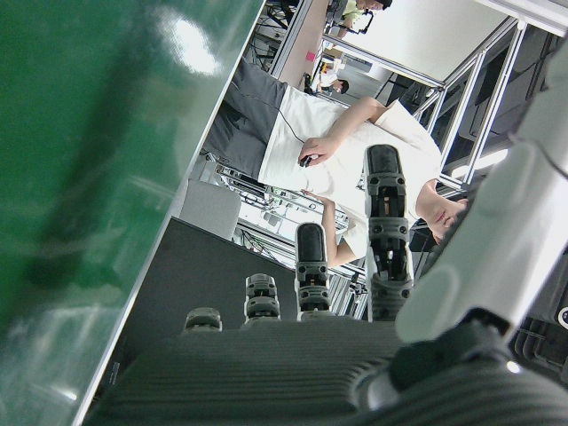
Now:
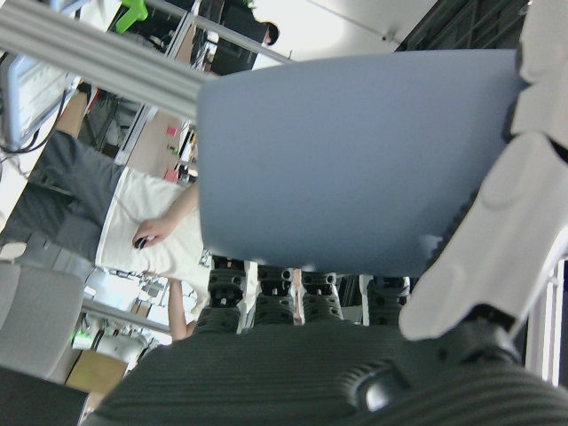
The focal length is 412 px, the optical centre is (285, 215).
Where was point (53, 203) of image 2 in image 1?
[222, 119]
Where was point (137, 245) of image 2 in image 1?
[302, 162]
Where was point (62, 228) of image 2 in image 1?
[230, 143]
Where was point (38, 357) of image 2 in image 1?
hidden
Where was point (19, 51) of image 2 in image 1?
out of view
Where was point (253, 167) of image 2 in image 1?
out of view
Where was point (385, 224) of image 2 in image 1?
out of view
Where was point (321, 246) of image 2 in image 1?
out of view
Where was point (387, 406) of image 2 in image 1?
on the gripper
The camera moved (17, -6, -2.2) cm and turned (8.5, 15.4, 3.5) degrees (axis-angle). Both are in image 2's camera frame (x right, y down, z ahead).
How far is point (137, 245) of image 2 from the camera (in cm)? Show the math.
In image 1: (302, 162)
Lens distortion: small
With the camera's turn undone = (302, 162) rotated by (-8.5, -15.4, -3.5) degrees = (188, 226)
Disparity in x = 188 - 137 = 51 px
Pixels from centre = 188 - 285 = -97 px
Depth = (focal length * move right - pixels from centre * move ahead) / disparity = (412 * 17 - (-97) * (-2.2)) / 51 = (7004 - 213.4) / 51 = 6790.6 / 51 = 133.1 cm
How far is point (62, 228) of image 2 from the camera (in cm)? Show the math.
In image 1: (230, 143)
Lens distortion: small
With the camera's turn undone = (230, 143) rotated by (-8.5, -15.4, -3.5) degrees = (109, 209)
Disparity in x = 109 - 62 = 47 px
Pixels from centre = 109 - 285 = -176 px
Depth = (focal length * move right - pixels from centre * move ahead) / disparity = (412 * 17 - (-176) * (-2.2)) / 47 = (7004 - 387.2) / 47 = 6616.8 / 47 = 140.8 cm
